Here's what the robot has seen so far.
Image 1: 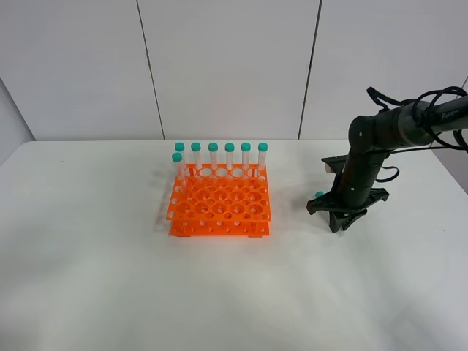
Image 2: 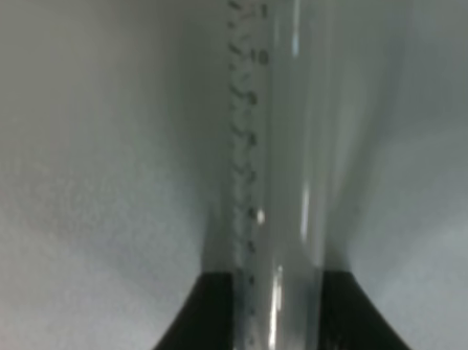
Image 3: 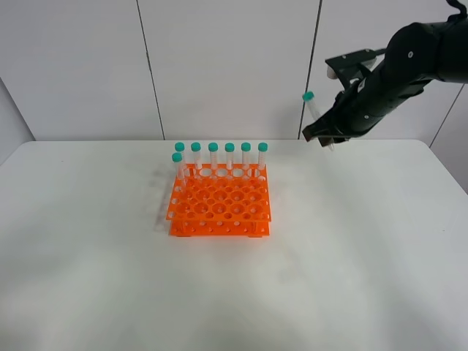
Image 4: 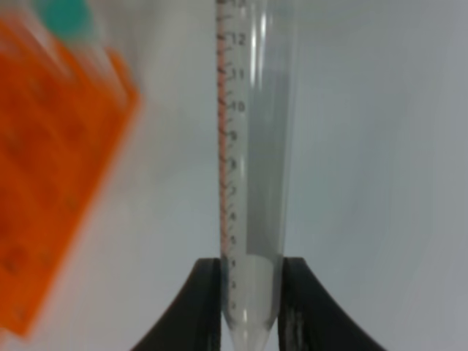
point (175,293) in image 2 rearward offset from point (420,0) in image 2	0.9 inches
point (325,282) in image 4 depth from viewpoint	11.8 inches
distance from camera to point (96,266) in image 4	11.3 inches
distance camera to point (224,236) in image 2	4.5 inches
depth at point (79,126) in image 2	4.1 inches
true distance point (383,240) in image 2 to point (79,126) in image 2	2.2 inches
